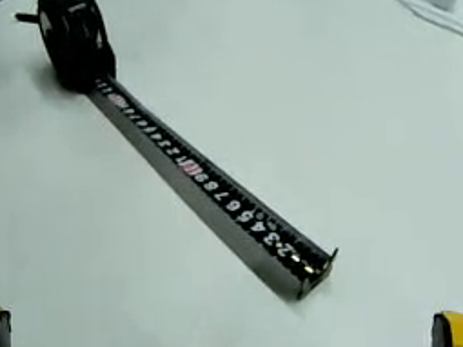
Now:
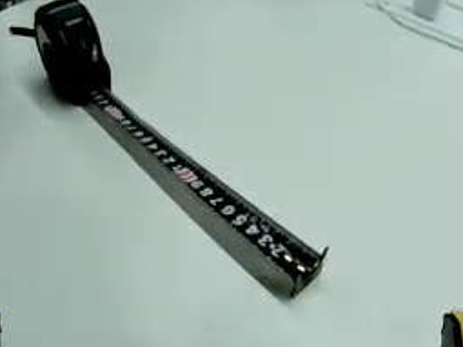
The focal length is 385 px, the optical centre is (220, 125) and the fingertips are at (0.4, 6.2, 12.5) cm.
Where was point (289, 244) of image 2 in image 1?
[297, 243]
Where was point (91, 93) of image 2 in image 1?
[95, 81]
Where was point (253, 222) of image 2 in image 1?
[259, 219]
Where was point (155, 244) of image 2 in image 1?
[158, 239]
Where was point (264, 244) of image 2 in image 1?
[270, 242]
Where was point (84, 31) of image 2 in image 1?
[87, 17]
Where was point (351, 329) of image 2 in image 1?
[357, 332]
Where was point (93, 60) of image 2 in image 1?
[97, 47]
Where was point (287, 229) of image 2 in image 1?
[295, 228]
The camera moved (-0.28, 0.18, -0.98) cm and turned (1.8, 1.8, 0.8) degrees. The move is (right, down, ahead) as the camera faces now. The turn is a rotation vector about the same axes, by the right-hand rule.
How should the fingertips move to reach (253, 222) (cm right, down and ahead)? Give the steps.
Same point in image 1: (259, 219)
Lens distortion: small
Without the rotation = (259, 219) rotated by (-1.8, -1.8, -0.8) degrees = (248, 231)
Parallax in y = 231 − 222 = 9 px, too small to triangulate
Depth by eye ≈ 20.4 cm
Right of the camera ≈ 1.8 cm
Down from the camera ≈ 5.3 cm
From the fingertips = (right, down, depth) − fingertips = (1.8, 5.3, 20.4) − (0.4, 6.2, 12.5) = (1.4, -0.9, 7.9) cm
If I closed now, would that point be between the fingertips? no
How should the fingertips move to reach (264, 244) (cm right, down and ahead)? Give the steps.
Same point in image 1: (270, 242)
Lens distortion: small
Without the rotation = (270, 242) rotated by (-1.8, -1.8, -0.8) degrees = (260, 254)
Parallax in y = 254 − 244 = 10 px
Pixels from centre = 254 − 125 = 129 px
Depth = (focal length × move down − pixels from centre × move ahead) ÷ parallax = (385 × 0.18 − 129 × (-0.98)) ÷ 10 = (69.3 − (-126.42)) ÷ 10 = 195.72 ÷ 10 = 19.6 cm
Right of the camera ≈ 2.3 cm
Down from the camera ≈ 6.3 cm
From the fingertips = (right, down, depth) − fingertips = (2.3, 6.3, 19.6) − (0.4, 6.2, 12.5) = (1.9, 0.1, 7.1) cm
If I closed now, would that point be between the fingertips? no
